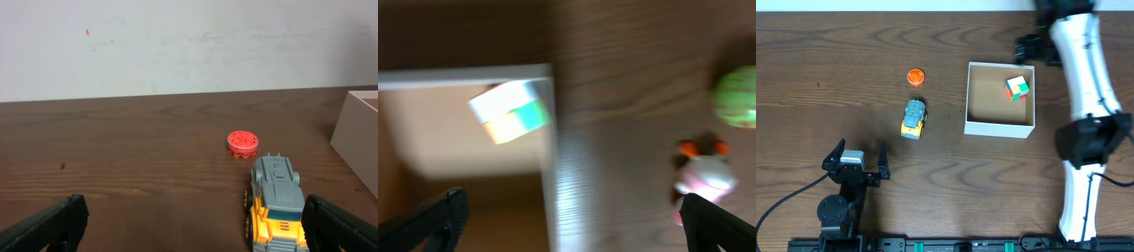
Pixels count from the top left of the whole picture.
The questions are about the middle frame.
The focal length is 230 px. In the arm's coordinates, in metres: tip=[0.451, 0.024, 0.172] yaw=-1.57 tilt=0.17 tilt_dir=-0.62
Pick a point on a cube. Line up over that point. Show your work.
Cube: pixel (510, 111)
Where the gripper would land: (558, 110)
Error right in the image ≈ -0.045 m
Error up in the image ≈ 0.013 m
Image right, in the arm's axes = (cos(yaw), sin(yaw)) = (cos(-1.57), sin(-1.57)) = (0.001, -1.000)
Image up, in the arm's axes = (-sin(yaw), cos(yaw)) = (1.000, 0.001)
Move = error right × image right + error up × image up = -0.045 × (0.001, -1.000) + 0.013 × (1.000, 0.001) = (0.013, 0.045) m
Goal = tip + move = (0.451, 0.024) + (0.013, 0.045) = (0.464, 0.069) m
Length of the move = √(0.013² + 0.045²) = 0.047 m
Lined up already (within 0.02 m)? 0.047 ≥ 0.02, so no
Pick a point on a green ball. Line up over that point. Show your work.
Green ball: pixel (754, 96)
Where the gripper would land: (558, 110)
Error right in the image ≈ 0.185 m
Error up in the image ≈ 0.026 m
Image right, in the arm's axes = (cos(yaw), sin(yaw)) = (cos(-1.57), sin(-1.57)) = (0.001, -1.000)
Image up, in the arm's axes = (-sin(yaw), cos(yaw)) = (1.000, 0.001)
Move = error right × image right + error up × image up = 0.185 × (0.001, -1.000) + 0.026 × (1.000, 0.001) = (0.026, -0.185) m
Goal = tip + move = (0.451, 0.024) + (0.026, -0.185) = (0.477, -0.161) m
Length of the move = √(0.026² + (-0.185)²) = 0.187 m
Lined up already (within 0.02 m)? 0.187 ≥ 0.02, so no
